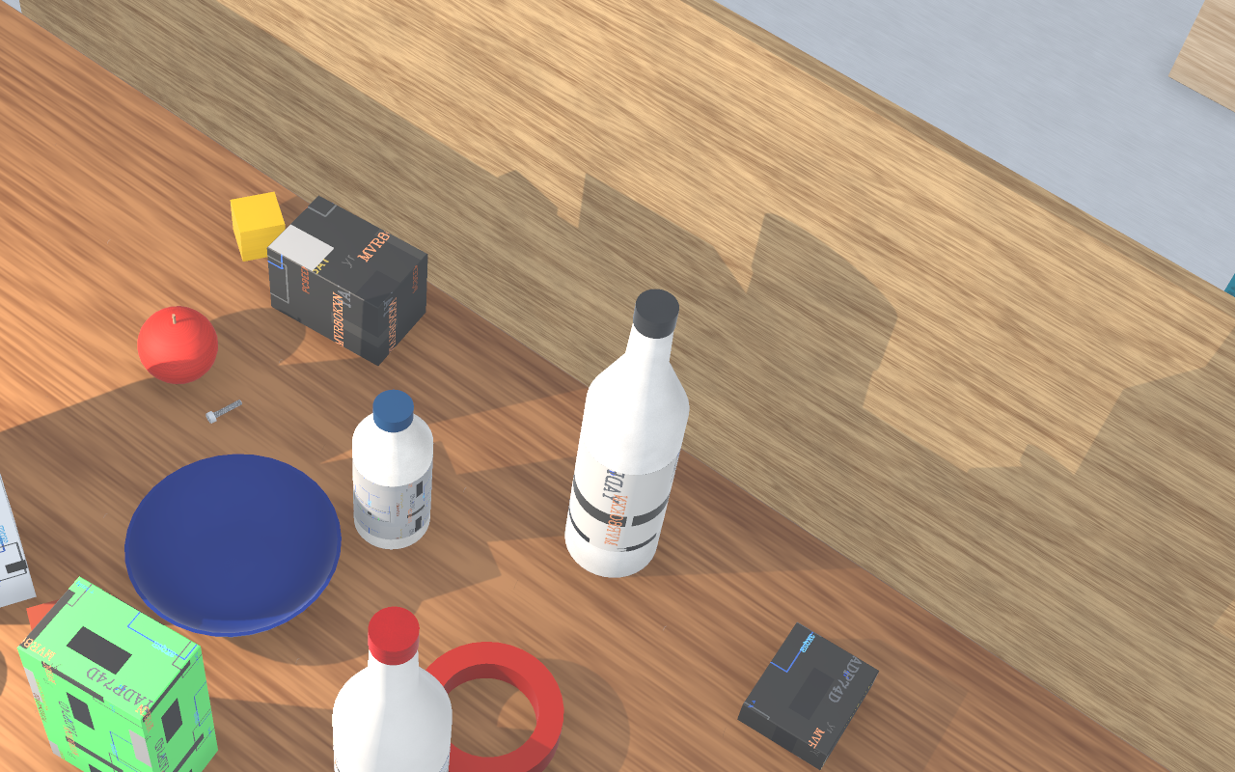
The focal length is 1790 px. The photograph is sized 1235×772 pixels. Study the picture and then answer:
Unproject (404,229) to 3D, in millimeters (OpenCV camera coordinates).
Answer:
(-241, -178, 2031)

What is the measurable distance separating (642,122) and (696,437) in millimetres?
415

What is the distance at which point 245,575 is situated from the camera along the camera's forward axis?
1.396 metres

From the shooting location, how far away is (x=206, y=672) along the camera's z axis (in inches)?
53.12

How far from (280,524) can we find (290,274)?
21.9cm

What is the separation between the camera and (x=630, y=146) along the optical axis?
1693 mm

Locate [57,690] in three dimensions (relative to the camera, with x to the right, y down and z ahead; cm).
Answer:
(-37.2, 20.2, 118.9)

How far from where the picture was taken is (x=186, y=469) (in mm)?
1407

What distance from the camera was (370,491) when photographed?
1.367 m

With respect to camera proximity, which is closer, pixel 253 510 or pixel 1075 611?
pixel 253 510

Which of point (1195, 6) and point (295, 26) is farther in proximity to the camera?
point (1195, 6)

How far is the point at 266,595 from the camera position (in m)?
1.388

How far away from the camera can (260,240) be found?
1.571m

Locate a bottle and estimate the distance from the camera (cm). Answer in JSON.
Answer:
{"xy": [629, 448], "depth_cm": 128.8}

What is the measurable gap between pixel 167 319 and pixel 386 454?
0.843 feet

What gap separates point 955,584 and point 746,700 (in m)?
0.531

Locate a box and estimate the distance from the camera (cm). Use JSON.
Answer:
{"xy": [808, 695], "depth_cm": 136.1}

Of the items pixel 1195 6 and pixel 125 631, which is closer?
pixel 125 631

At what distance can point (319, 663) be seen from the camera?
4.473 feet
